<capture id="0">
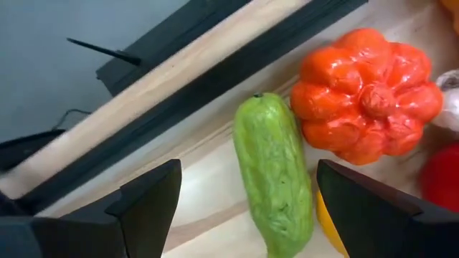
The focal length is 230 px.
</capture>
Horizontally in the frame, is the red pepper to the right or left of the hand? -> right
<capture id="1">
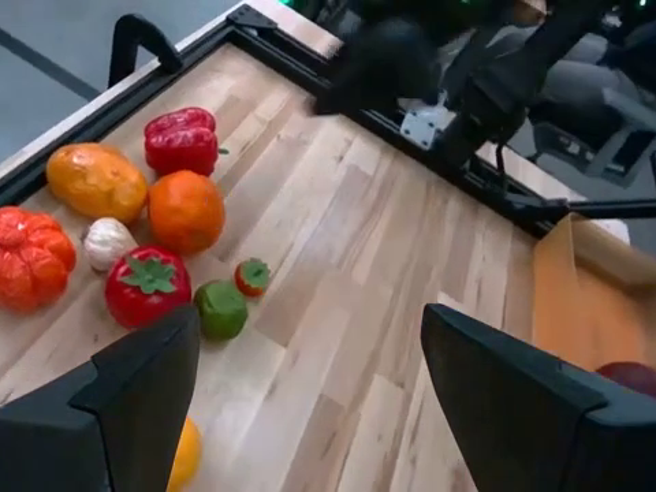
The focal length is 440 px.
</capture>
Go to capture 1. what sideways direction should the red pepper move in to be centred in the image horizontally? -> right
